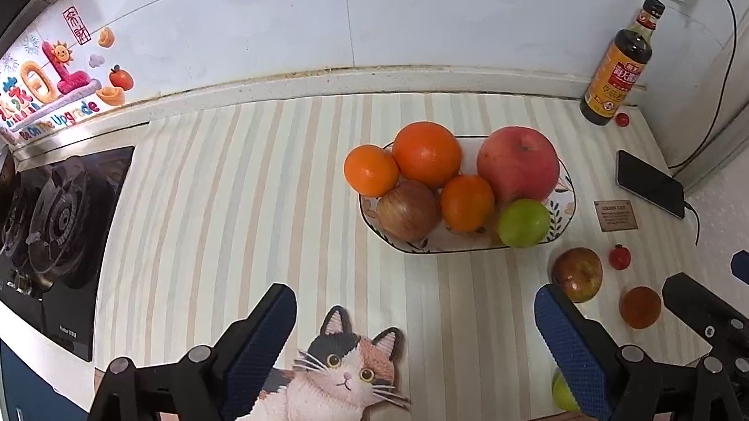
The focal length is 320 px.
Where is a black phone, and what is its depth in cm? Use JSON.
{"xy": [640, 178], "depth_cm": 42.2}
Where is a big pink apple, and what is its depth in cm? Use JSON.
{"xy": [517, 159], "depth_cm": 33.4}
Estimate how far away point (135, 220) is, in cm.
36.4
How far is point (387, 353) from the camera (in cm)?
31.3
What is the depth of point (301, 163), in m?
0.42
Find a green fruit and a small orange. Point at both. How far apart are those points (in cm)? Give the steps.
Green fruit: at (526, 221), depth ≈ 31.5 cm
Small orange: at (372, 171), depth ≈ 33.0 cm
Difference across the image ≈ 16.6 cm
Depth difference = 33.0 − 31.5 = 1.5 cm
Straight-line distance = √(difference across the image² + depth difference²) = √(16.6² + 1.5²) = 16.7 cm
